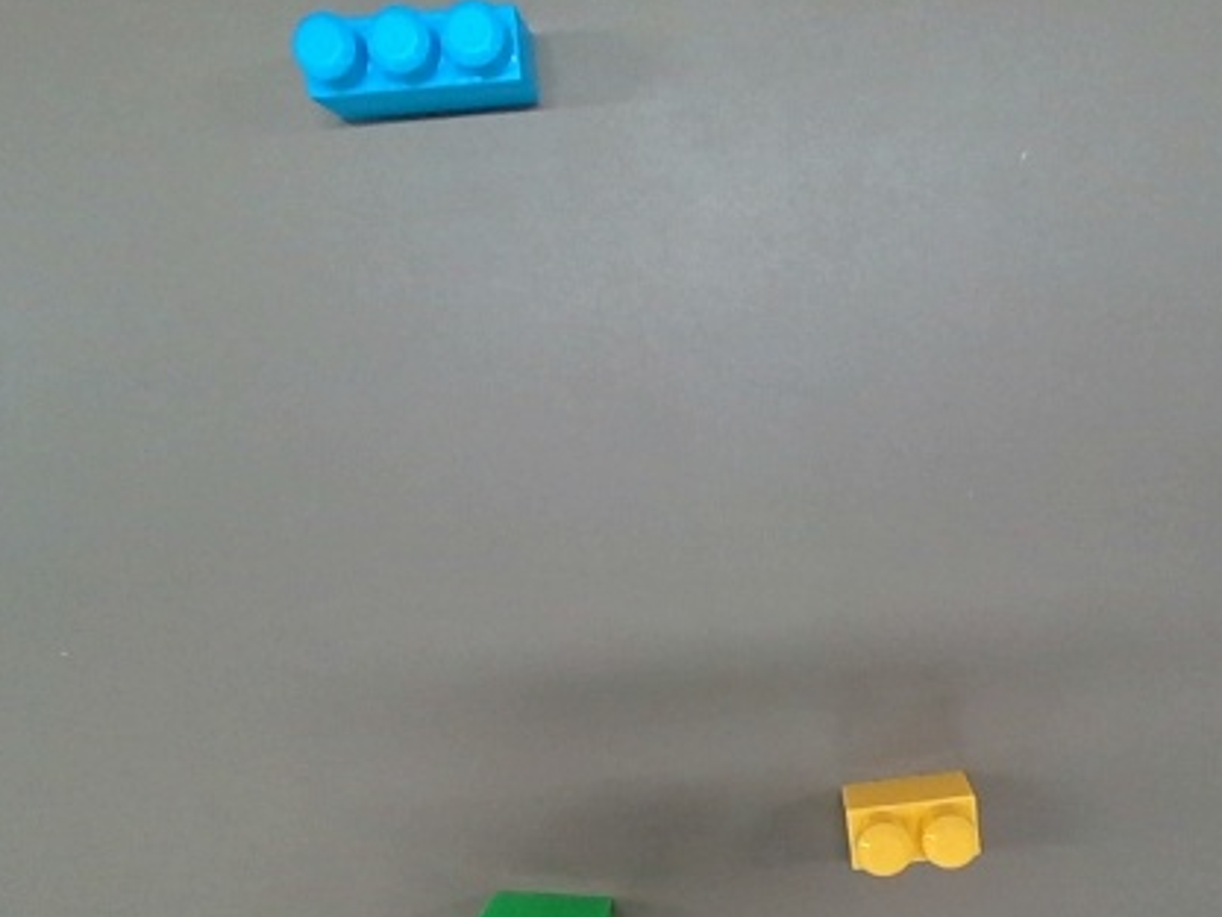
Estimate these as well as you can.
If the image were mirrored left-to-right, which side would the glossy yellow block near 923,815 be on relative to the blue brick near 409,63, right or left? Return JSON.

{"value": "left"}

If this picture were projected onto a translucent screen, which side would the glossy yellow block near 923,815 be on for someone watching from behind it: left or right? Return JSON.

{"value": "left"}

